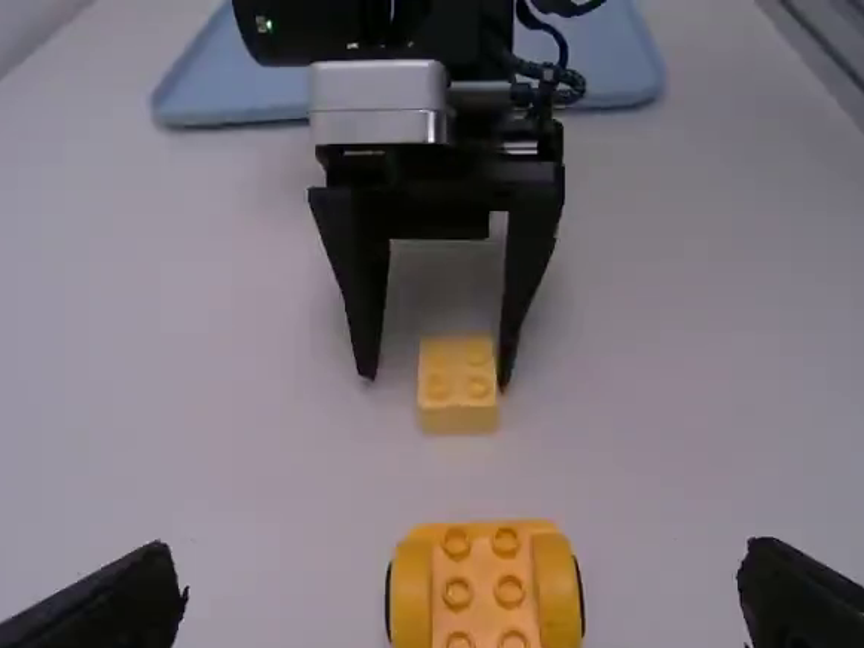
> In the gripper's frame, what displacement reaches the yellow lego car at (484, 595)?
Right 0.3 in, down 2.7 in and forward 2.3 in
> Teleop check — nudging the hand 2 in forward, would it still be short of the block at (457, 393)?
Yes
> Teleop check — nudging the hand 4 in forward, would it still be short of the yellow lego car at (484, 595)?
No
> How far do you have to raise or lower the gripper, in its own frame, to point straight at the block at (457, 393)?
Down 1.6 in
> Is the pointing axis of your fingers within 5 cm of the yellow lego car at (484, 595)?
No
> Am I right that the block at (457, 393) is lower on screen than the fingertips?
No
